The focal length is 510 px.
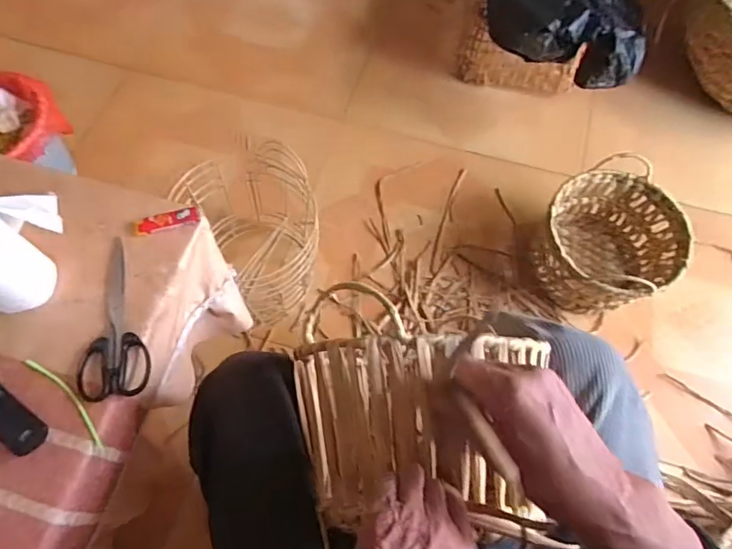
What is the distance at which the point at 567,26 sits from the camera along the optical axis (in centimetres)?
98.8

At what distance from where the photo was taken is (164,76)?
1.247 metres

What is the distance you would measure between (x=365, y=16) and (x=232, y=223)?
2.363ft

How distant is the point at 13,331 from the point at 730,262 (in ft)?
4.179

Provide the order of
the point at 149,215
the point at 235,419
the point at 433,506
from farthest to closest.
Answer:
the point at 149,215 → the point at 235,419 → the point at 433,506

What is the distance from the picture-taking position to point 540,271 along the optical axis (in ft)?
3.500

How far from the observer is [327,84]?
1286 mm

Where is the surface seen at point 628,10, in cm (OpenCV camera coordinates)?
(52.9, -53.3, 105.0)

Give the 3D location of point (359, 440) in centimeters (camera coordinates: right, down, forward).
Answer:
(-0.6, 14.7, 45.1)

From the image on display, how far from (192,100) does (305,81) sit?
0.283 meters

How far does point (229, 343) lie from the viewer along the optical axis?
3.372 ft

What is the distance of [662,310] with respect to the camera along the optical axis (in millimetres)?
1194

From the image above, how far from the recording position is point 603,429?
20.25 inches

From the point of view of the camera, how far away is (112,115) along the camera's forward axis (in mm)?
1165

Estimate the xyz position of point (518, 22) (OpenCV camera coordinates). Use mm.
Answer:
(297, -493, 1009)

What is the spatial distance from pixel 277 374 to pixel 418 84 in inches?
40.41

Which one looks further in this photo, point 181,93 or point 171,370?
point 181,93

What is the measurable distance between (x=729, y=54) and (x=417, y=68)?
2.276 ft

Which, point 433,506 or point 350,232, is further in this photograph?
point 350,232

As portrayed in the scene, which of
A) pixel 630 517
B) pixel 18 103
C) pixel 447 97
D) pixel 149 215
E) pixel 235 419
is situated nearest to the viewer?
pixel 630 517

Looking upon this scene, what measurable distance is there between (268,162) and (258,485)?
586mm

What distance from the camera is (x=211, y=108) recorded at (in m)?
1.234

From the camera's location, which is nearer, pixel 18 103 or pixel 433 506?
pixel 433 506
